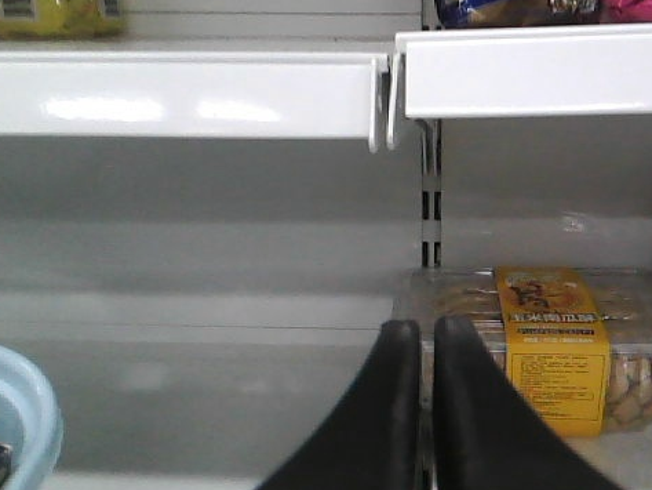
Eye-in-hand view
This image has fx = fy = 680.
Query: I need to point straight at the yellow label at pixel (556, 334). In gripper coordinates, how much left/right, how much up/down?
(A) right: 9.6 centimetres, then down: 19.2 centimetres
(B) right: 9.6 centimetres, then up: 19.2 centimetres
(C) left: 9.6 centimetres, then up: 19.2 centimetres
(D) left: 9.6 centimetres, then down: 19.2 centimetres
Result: A
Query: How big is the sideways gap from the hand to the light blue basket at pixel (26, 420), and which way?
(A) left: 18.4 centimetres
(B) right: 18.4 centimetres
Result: A
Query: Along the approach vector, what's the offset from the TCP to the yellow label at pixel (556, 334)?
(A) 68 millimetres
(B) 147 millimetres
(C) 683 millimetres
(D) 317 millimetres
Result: D
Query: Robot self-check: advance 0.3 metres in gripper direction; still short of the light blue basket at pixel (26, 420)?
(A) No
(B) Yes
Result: A
